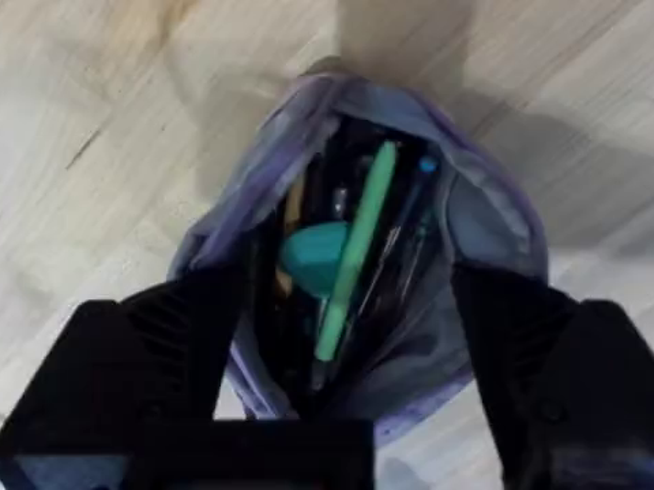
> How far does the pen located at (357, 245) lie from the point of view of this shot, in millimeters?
approximately 226 mm
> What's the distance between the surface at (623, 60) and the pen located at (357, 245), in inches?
approximately 5.8 in
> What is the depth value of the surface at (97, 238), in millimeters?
approximately 287 mm
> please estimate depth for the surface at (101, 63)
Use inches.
approximately 9.5 in
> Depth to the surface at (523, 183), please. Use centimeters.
approximately 25.0 cm
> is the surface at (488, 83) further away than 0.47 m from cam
nope
